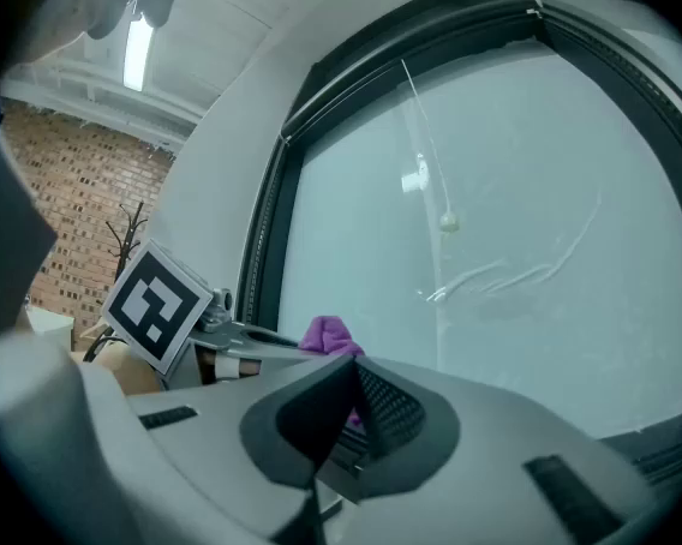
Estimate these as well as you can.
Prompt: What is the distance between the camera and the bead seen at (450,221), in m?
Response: ~0.217 metres.

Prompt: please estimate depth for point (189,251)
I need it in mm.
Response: ~401 millimetres.

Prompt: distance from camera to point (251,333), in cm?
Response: ~16.2 centimetres.

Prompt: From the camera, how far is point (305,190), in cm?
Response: ~50.6 centimetres.

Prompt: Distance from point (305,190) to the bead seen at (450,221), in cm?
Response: ~42.4 centimetres.

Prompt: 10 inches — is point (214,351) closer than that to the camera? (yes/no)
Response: Yes.

